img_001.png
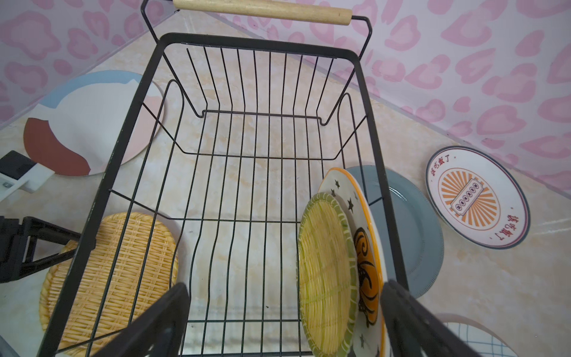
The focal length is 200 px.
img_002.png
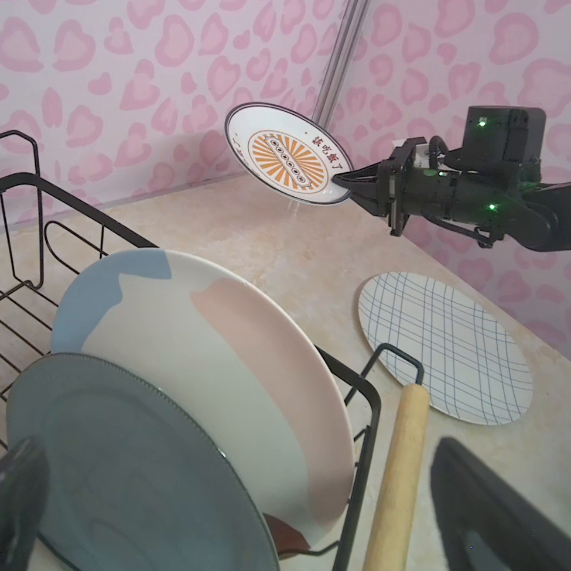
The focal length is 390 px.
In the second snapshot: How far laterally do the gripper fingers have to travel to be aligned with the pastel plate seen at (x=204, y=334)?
left 0.7 inches

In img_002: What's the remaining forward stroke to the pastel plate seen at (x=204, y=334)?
approximately 5.8 inches

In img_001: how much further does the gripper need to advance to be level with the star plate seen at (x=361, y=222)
approximately 2.4 inches

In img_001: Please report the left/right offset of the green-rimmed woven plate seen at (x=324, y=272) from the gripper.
right 1.7 inches

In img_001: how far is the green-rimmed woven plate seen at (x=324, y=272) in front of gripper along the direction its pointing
approximately 3.0 inches

